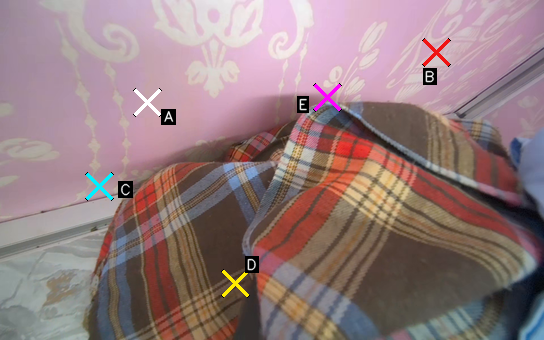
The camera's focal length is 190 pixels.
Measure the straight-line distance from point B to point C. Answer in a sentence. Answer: That's roughly 0.374 m.
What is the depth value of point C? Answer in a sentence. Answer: The camera is 0.176 m from point C.
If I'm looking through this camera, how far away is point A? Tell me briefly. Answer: Depth: 0.128 m.
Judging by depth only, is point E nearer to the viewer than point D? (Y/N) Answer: N
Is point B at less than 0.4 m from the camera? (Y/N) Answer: Y
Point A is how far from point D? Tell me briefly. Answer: About 0.124 m.
